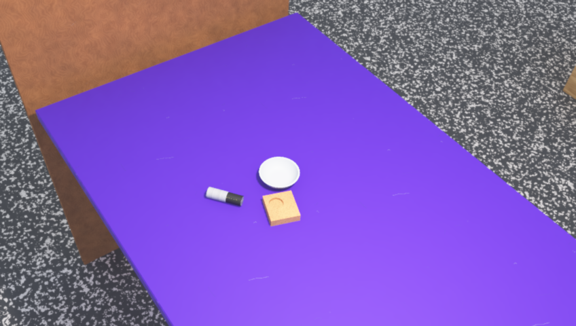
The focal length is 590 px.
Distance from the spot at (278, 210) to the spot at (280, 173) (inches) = 4
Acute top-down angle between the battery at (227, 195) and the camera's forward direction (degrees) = 77
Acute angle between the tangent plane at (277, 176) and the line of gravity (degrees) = 90
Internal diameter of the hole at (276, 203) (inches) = 1
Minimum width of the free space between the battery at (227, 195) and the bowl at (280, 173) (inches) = 2
